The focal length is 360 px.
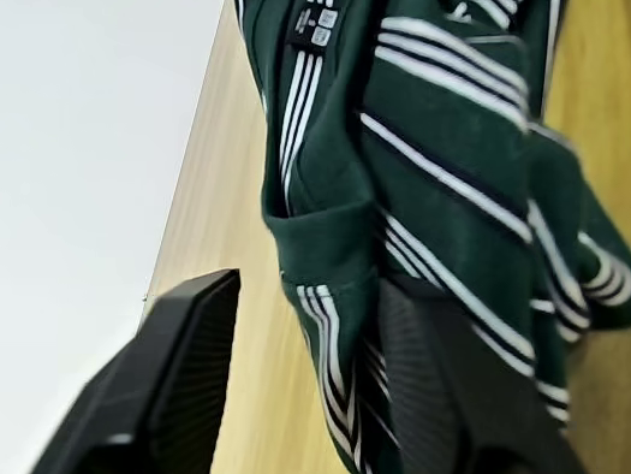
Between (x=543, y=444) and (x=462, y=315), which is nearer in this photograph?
(x=543, y=444)

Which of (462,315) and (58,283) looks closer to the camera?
(462,315)

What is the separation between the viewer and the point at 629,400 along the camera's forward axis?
8.1cm

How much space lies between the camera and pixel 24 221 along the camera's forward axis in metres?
0.617

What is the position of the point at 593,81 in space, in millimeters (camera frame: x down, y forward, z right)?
(-44, 108, 78)

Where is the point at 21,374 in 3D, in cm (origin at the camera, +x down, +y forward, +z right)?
(24.0, 60.2, -51.3)

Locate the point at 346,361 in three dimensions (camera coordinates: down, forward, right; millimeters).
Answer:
(34, 99, 8)

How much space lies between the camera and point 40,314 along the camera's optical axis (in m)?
0.623

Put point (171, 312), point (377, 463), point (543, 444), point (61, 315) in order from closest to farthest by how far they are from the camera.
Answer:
point (543, 444) < point (171, 312) < point (377, 463) < point (61, 315)

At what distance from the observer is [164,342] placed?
63 mm

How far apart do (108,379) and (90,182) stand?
747mm

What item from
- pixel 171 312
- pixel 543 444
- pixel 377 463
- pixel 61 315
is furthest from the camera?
pixel 61 315

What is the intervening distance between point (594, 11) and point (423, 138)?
0.075 meters

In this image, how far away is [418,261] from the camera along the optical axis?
0.303ft

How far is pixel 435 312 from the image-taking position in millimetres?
71

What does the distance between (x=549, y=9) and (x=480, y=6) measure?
0.071 ft

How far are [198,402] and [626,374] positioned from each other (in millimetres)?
92

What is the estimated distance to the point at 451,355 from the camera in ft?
0.204

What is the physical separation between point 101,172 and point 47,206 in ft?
0.367

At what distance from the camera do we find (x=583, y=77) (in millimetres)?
110

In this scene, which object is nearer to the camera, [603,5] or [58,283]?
[603,5]

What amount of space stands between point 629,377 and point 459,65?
0.257ft

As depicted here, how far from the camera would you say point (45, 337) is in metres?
0.625
